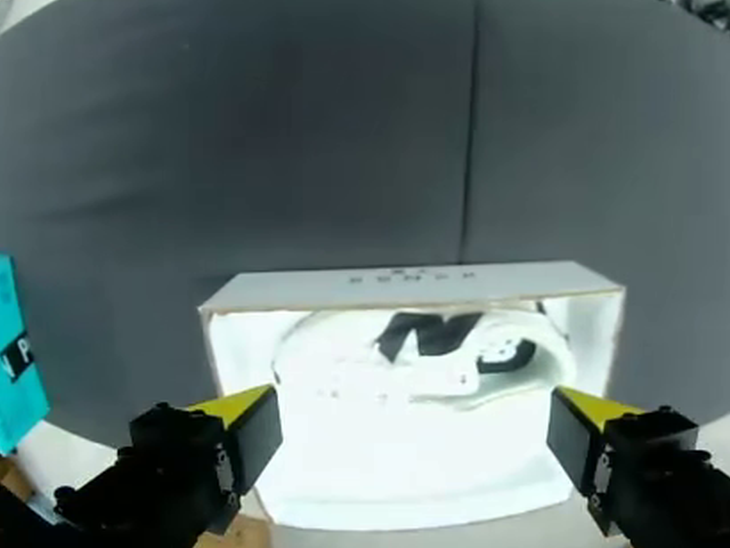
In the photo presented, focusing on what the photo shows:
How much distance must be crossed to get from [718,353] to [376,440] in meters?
0.58

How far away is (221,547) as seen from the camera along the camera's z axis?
1.33m

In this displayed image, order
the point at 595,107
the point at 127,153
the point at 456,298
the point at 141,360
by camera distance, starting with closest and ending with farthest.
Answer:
1. the point at 456,298
2. the point at 595,107
3. the point at 127,153
4. the point at 141,360

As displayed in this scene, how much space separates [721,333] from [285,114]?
0.71m

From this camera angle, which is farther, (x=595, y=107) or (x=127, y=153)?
(x=127, y=153)

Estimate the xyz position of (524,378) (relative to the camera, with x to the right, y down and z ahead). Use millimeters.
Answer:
(139, 95, 304)

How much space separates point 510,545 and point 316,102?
7.562 feet

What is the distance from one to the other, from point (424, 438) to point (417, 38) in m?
0.39

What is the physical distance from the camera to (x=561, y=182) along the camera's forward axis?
35.5cm

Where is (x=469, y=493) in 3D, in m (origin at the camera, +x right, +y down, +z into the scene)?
(0.103, 0.238, 0.343)

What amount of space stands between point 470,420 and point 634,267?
0.28m

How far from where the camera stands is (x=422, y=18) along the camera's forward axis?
12.44 inches

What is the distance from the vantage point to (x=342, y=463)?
1.096 feet

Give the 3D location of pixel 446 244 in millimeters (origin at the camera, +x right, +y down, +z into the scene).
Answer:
(83, -30, 378)

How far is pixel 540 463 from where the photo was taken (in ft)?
1.08

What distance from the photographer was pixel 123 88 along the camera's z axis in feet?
1.12

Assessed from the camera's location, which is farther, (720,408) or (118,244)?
(720,408)

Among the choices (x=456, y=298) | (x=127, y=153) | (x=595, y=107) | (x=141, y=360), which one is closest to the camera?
(x=456, y=298)

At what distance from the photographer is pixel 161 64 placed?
33.4 cm

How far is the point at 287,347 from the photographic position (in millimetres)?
350

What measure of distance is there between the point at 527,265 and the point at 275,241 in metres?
0.27

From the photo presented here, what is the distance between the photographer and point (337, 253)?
0.38m

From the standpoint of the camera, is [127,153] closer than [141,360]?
Yes
